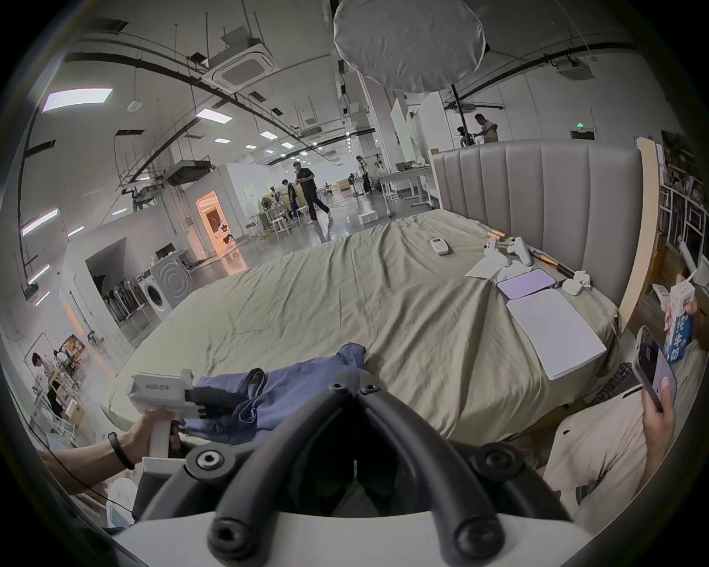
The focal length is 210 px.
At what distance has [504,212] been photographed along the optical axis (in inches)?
24.56

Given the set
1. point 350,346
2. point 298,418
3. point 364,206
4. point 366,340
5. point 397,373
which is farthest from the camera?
point 364,206

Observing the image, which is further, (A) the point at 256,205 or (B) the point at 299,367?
(A) the point at 256,205

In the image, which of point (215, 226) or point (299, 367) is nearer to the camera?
point (299, 367)

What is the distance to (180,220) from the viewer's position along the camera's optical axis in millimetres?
5346

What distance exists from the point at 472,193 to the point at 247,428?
1.100 m

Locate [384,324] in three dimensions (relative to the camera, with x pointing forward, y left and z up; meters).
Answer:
(0.472, -0.068, -0.093)

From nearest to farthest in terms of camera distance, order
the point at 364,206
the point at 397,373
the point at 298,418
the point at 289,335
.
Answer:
the point at 298,418
the point at 397,373
the point at 289,335
the point at 364,206

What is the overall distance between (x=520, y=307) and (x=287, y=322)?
609mm

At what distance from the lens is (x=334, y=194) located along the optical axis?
6.658 m

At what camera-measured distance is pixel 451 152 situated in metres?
0.835

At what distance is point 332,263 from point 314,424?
843 mm

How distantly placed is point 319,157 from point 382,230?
22.874ft

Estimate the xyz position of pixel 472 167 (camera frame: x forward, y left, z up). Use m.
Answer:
(0.708, -0.496, 0.493)

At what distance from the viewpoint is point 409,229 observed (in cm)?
99.8

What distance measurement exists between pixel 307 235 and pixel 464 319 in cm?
405.3

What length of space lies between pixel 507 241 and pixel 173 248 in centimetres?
835.7

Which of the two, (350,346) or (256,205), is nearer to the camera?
(350,346)

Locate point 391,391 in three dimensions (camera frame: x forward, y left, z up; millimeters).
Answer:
(314, -62, -179)

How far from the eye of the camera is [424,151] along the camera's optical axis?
3263 millimetres

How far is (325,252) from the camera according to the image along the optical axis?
106.4cm

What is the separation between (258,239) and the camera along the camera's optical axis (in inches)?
227.24

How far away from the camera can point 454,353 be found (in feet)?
1.119
